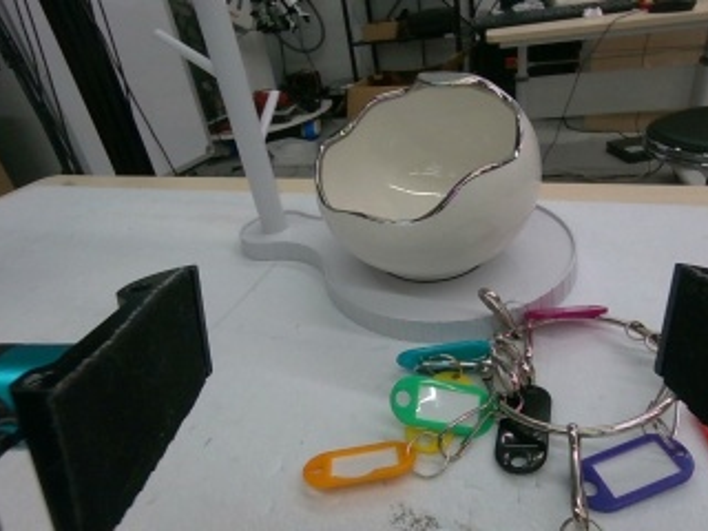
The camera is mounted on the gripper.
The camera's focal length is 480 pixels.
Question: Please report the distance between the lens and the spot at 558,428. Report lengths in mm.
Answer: About 187 millimeters

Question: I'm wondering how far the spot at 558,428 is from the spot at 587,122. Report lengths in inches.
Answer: About 91.7 inches

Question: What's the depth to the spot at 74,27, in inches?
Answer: About 54.1 inches

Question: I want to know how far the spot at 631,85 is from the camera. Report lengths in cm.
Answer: About 196.0 centimeters

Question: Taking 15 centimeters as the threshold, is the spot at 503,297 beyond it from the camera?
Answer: Yes

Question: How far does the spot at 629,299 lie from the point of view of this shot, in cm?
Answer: About 27.0 centimeters

